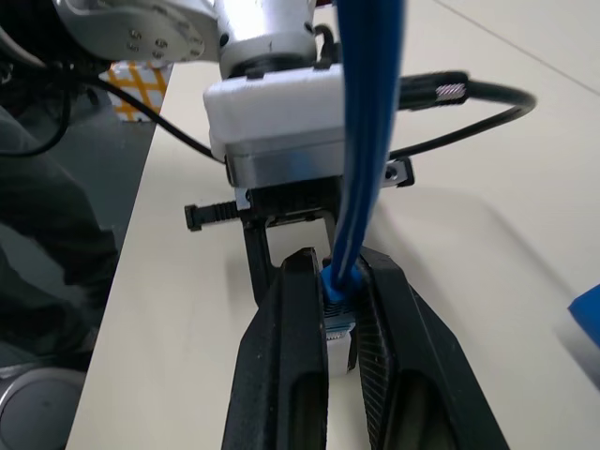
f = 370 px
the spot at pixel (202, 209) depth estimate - 174 mm.
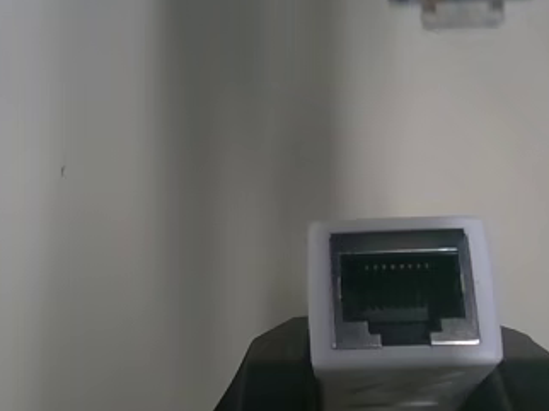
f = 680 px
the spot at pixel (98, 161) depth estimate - 117 mm.
